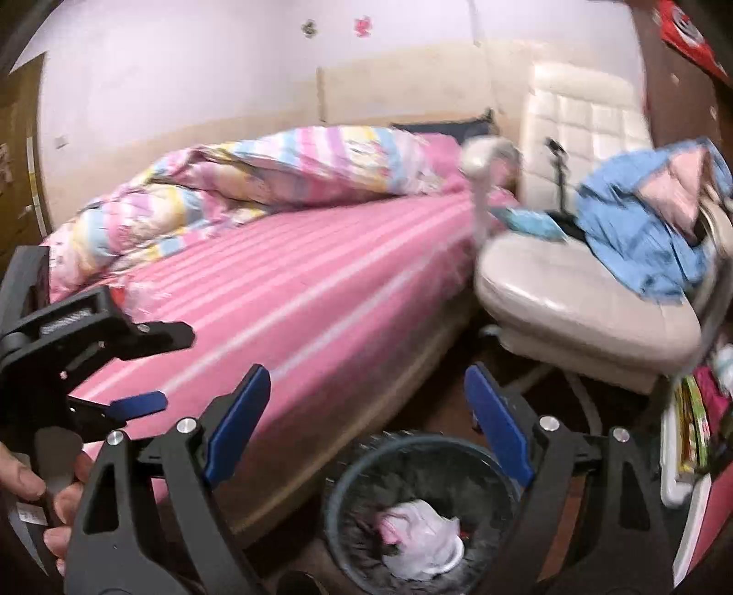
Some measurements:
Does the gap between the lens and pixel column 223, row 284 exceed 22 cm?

Yes.

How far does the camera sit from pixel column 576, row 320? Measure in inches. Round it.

About 14 in from the camera.

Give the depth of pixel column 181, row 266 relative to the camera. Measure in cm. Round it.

Estimated at 56 cm.

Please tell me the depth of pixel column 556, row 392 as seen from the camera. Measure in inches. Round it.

Approximately 27 in.

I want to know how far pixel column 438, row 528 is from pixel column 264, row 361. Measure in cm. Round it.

About 46 cm.

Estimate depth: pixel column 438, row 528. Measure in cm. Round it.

40 cm.

